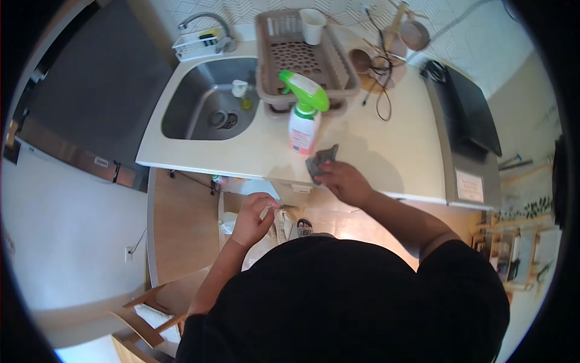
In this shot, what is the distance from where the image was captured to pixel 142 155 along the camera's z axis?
0.527 m

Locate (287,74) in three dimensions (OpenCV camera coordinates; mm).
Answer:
(5, -183, 279)

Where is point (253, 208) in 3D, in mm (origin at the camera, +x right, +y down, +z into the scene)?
(-66, 56, 392)

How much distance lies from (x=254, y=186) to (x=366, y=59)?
3.279 ft

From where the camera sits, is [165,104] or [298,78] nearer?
[298,78]

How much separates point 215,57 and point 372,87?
2.021ft

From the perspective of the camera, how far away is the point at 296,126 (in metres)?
0.363

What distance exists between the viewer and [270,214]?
421 millimetres

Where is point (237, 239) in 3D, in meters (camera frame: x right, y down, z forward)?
(-0.102, 0.123, 0.378)

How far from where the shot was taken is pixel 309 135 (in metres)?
0.372

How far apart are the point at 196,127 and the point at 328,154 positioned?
61.0cm

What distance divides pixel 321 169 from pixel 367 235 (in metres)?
1.066

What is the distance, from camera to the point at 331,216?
1295 millimetres

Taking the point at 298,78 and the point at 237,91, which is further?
the point at 237,91

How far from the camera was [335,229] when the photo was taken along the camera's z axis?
1.266 meters

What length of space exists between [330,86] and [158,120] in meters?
0.617

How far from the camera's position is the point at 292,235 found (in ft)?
4.129

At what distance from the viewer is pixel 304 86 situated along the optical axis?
27.2 cm

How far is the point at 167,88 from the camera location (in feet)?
1.919

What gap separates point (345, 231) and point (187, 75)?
1.341 metres
